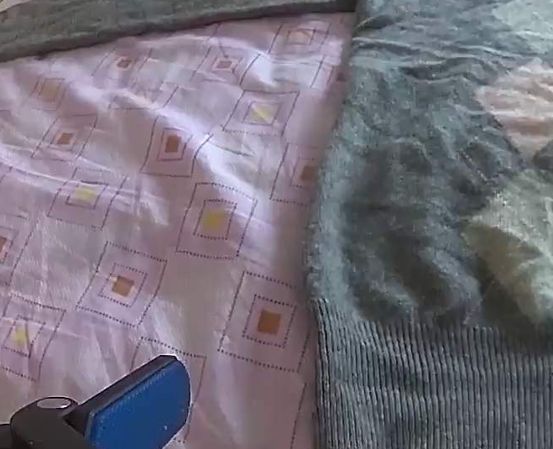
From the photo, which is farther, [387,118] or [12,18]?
[12,18]

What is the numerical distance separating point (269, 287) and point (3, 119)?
0.797ft

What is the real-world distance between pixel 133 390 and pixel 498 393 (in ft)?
0.528

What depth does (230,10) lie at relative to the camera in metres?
0.425

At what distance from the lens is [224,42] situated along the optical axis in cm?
41.2

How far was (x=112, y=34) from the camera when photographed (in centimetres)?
43.9

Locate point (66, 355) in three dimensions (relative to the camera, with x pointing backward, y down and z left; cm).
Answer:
(-27.1, 5.9, 9.8)

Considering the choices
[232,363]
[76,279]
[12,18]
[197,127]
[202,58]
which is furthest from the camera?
[12,18]

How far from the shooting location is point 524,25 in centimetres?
37.7

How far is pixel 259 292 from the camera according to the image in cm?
27.4

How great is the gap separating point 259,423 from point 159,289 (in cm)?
8.4

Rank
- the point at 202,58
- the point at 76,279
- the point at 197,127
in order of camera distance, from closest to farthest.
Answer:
the point at 76,279
the point at 197,127
the point at 202,58

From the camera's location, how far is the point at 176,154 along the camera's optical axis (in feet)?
1.089

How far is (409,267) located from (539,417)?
8.8cm

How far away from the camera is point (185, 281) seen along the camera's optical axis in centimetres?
28.7

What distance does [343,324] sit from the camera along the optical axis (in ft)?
0.825

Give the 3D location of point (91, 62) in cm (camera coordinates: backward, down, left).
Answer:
(-42.6, -11.4, 13.5)

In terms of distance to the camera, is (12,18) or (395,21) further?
(12,18)

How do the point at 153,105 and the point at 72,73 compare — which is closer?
the point at 153,105

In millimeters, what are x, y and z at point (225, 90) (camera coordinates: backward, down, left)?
(-372, -81, 32)

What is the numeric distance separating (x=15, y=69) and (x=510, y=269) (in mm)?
380

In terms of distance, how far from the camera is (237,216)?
0.975ft

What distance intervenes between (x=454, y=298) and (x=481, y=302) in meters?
0.012
